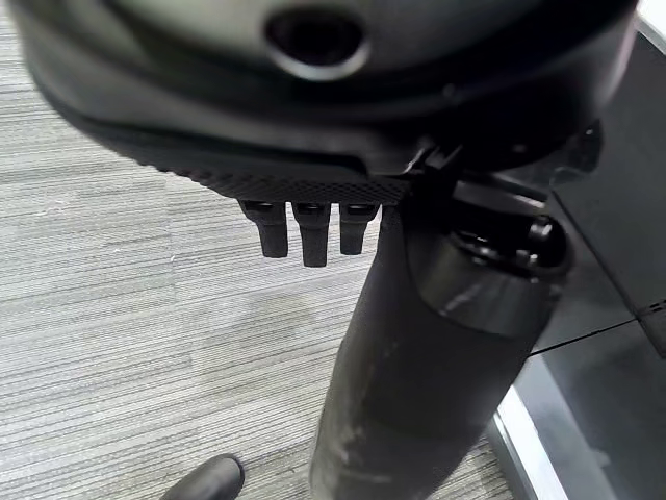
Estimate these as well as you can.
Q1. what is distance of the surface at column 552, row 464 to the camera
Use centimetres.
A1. about 42.2 centimetres

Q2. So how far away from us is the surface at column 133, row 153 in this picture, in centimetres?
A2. about 6.2 centimetres

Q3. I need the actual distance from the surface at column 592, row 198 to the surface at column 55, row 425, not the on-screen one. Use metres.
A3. about 0.967 metres

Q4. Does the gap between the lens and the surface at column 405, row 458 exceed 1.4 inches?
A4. yes

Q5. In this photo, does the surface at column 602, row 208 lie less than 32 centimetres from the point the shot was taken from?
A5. no

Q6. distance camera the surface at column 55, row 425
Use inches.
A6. about 17.9 inches

